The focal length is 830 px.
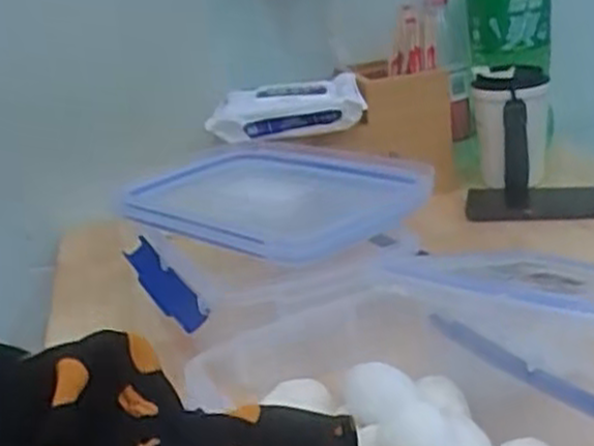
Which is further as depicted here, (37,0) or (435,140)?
(435,140)

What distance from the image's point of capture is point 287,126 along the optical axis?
0.886 metres

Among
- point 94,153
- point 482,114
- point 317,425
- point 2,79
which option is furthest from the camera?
point 482,114

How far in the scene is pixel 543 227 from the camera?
2.771 feet

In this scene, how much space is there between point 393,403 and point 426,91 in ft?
1.680

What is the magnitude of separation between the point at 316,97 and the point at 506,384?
45.7 centimetres

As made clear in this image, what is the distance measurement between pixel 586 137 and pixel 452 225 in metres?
0.358

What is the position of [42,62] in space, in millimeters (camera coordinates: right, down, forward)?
(-203, -128, 665)

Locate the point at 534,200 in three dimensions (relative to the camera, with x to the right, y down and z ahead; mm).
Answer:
(258, -25, 894)

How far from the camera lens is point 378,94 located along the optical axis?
0.874m

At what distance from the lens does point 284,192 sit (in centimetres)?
72.0

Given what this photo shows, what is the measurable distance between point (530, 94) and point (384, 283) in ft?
1.475

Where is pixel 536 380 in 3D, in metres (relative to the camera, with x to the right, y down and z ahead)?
(0.138, 0.091, 0.472)

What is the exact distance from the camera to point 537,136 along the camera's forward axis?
937 millimetres

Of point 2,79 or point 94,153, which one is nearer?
point 2,79

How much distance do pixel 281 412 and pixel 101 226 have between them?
2.130 ft

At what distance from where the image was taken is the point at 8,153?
81.9 cm

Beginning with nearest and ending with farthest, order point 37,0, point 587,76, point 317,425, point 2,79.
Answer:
point 317,425
point 37,0
point 2,79
point 587,76

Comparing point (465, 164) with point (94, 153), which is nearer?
point (94, 153)

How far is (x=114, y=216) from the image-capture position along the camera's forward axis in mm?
858

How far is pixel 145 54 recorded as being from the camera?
2.044 feet

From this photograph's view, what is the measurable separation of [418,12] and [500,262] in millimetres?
355

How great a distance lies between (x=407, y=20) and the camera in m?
0.896
